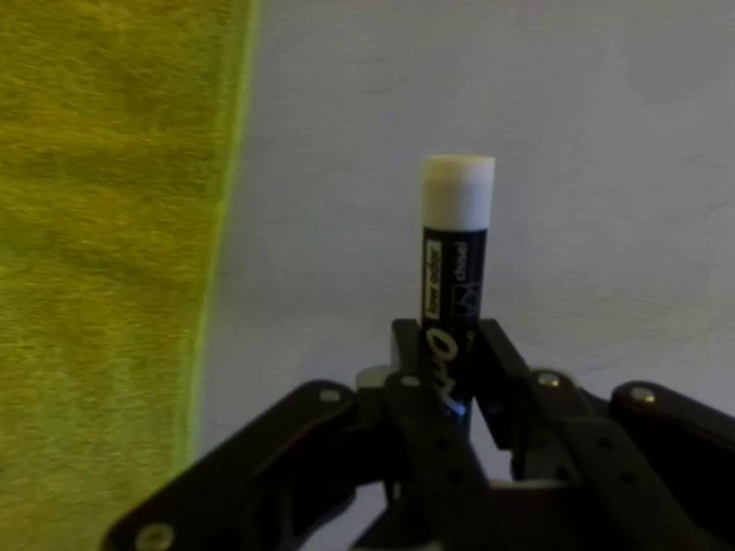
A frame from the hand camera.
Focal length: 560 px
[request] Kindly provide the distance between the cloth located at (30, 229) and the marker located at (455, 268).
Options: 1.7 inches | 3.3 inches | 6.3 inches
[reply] 6.3 inches
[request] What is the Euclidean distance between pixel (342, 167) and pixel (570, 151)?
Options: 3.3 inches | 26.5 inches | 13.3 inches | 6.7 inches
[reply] 3.3 inches
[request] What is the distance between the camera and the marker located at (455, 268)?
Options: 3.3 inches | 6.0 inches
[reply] 6.0 inches
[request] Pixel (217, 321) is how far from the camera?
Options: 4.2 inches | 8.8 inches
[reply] 8.8 inches
